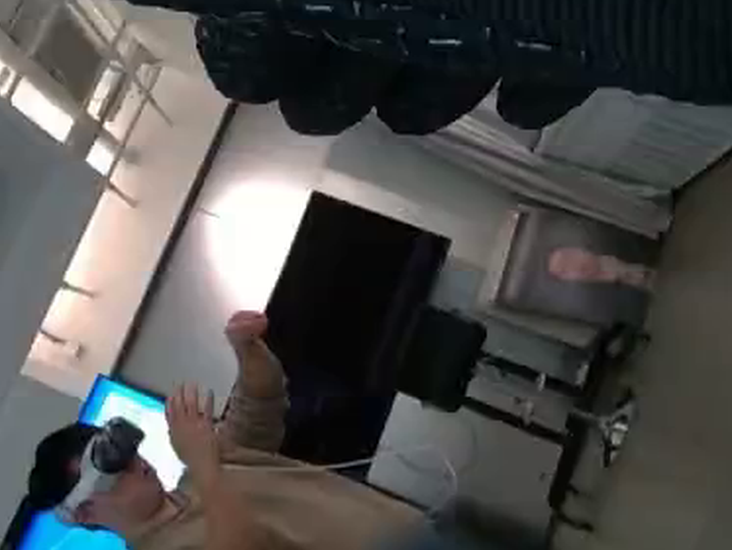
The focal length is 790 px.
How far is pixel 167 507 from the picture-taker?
1.303 meters

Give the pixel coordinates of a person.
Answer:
(195, 543)

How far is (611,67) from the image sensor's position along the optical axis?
7.5cm

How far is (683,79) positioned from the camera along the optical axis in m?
0.072

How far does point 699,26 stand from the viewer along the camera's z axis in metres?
0.069

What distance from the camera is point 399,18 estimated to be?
0.078 metres

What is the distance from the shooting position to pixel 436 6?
76 millimetres
